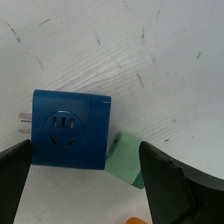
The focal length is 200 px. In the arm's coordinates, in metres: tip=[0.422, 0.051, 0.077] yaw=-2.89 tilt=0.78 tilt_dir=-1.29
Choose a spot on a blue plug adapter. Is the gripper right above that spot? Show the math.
Blue plug adapter: pixel (69, 129)
Going straight down, the gripper lands at: (85, 145)
Offset right in the image ≈ -0.013 m
Offset up in the image ≈ 0.014 m
Image right, in the arm's axes = (cos(yaw), sin(yaw)) = (cos(-2.89), sin(-2.89)) = (-0.969, -0.249)
Image up, in the arm's axes = (-sin(yaw), cos(yaw)) = (0.249, -0.969)
Move = offset right × image right + offset up × image up = -0.013 × (-0.969, -0.249) + 0.014 × (0.249, -0.969) = (0.016, -0.010) m
New position = tip + move = (0.422, 0.051) + (0.016, -0.010) = (0.438, 0.041) m
Length of the move = √(0.016² + (-0.010)²) = 0.019 m
Lined up (within 0.02 m)? 0.019 < 0.02, so yes
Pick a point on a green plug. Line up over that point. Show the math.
Green plug: pixel (126, 164)
Going straight down, the gripper lands at: (85, 145)
Offset right in the image ≈ 0.036 m
Offset up in the image ≈ -0.025 m
Image right, in the arm's axes = (cos(yaw), sin(yaw)) = (cos(-2.89), sin(-2.89)) = (-0.969, -0.249)
Image up, in the arm's axes = (-sin(yaw), cos(yaw)) = (0.249, -0.969)
Move = offset right × image right + offset up × image up = 0.036 × (-0.969, -0.249) + (-0.025) × (0.249, -0.969) = (-0.041, 0.015) m
New position = tip + move = (0.422, 0.051) + (-0.041, 0.015) = (0.381, 0.066) m
Length of the move = √((-0.041)² + 0.015²) = 0.044 m
Lined up to begin with (within 0.02 m)? 0.044 ≥ 0.02, so no
